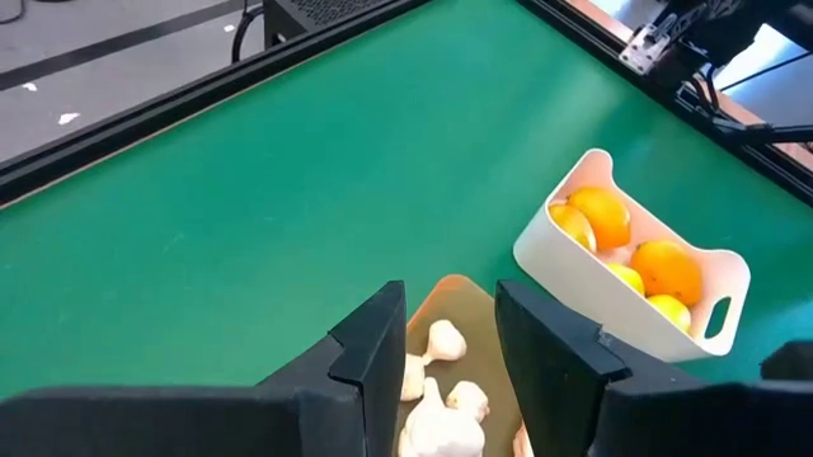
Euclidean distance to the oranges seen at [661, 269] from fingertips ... 385 millimeters
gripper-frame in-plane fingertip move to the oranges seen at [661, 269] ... right by 240 millimeters and down by 119 millimeters
